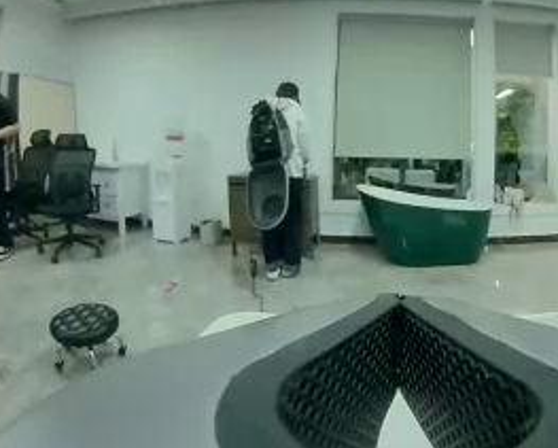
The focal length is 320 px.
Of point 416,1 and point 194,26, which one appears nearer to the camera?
point 416,1

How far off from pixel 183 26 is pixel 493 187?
419.6 cm

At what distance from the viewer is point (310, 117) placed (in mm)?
3411

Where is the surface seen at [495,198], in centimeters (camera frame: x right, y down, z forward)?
(235.8, -18.9, 302.9)

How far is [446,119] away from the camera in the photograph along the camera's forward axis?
302.5 centimetres

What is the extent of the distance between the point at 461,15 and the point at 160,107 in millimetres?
3780

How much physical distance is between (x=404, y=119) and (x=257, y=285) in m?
2.25

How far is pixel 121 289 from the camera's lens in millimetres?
2515

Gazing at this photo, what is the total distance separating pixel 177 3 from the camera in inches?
134.31

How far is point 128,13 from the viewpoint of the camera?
151.13 inches

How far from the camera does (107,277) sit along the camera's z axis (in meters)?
2.71

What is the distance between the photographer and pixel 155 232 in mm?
3717

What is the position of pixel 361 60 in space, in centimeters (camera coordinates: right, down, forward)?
(83.5, -179.0, 315.4)

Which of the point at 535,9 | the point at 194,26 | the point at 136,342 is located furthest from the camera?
the point at 194,26

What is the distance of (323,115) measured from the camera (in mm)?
3365

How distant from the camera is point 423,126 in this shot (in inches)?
122.99

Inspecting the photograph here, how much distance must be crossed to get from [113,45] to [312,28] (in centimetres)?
277.4

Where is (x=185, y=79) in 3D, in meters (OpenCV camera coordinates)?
(-1.205, -1.661, 3.765)

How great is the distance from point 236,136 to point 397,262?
2.24 meters

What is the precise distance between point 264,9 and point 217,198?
226.5 cm

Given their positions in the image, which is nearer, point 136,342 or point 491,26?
point 136,342

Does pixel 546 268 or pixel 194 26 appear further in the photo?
pixel 194 26

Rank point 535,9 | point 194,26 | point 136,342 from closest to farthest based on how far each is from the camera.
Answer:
point 136,342
point 535,9
point 194,26
